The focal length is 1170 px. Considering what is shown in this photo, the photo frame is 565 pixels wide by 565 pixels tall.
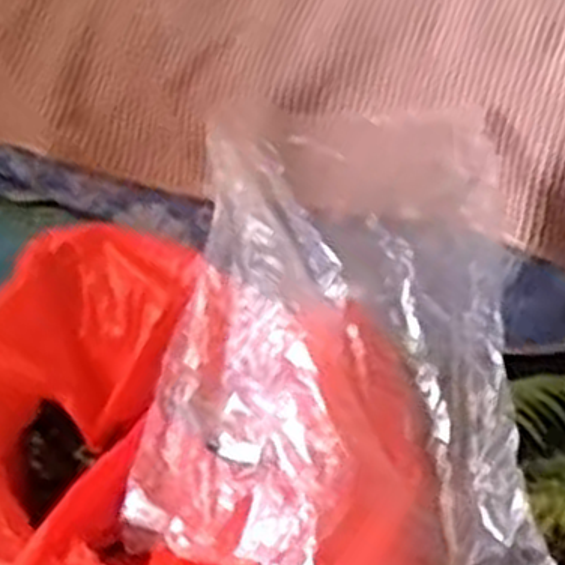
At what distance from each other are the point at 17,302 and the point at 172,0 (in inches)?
9.74

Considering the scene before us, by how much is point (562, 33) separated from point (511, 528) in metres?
0.30

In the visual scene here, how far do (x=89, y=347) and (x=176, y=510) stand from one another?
0.429 feet

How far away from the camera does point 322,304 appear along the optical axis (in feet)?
2.03

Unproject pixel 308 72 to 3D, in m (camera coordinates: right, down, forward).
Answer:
(0.017, -0.138, 0.769)

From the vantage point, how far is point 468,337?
0.63 meters

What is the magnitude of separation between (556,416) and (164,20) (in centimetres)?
36.9

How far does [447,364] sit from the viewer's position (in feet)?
2.02

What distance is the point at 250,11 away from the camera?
2.584 ft

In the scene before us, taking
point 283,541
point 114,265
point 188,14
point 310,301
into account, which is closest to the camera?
point 283,541

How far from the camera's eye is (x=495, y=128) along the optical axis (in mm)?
707

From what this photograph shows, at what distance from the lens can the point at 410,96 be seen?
0.73 metres

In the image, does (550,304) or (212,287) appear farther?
(550,304)

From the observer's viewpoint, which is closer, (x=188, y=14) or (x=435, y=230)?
(x=435, y=230)

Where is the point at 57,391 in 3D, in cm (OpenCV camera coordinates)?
(-13.2, 6.4, 68.7)

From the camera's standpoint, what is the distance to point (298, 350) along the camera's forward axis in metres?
0.60

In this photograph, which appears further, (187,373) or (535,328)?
(535,328)

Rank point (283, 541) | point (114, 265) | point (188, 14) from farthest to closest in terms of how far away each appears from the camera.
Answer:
point (188, 14)
point (114, 265)
point (283, 541)

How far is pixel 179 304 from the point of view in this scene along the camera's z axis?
0.68m

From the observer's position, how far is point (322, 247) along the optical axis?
0.64m

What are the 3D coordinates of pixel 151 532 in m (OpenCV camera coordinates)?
(-0.067, 0.127, 0.599)

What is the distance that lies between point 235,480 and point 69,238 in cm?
19.6

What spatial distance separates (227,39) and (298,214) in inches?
7.22
